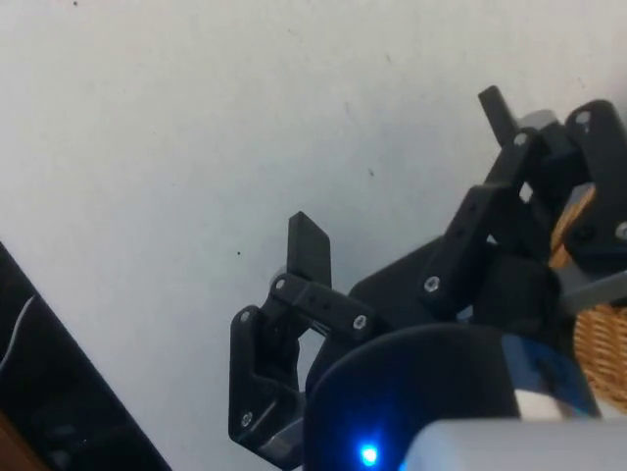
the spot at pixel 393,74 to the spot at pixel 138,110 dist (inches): 6.5
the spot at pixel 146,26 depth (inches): 14.0
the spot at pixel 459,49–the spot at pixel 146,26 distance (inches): 7.2
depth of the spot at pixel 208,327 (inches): 18.3
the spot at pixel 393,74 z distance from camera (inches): 13.5
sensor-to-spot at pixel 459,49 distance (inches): 12.9
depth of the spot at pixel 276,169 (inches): 15.2
